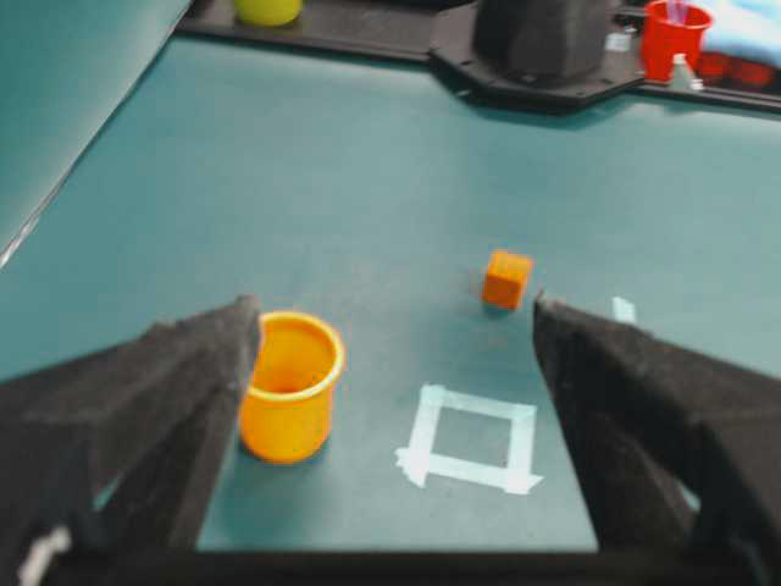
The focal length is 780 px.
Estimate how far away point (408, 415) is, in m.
0.44
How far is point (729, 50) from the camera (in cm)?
79.7
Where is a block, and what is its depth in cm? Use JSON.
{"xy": [507, 278], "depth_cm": 49.7}
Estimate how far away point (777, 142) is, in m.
0.69
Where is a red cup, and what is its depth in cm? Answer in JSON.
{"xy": [674, 34], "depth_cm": 76.1}
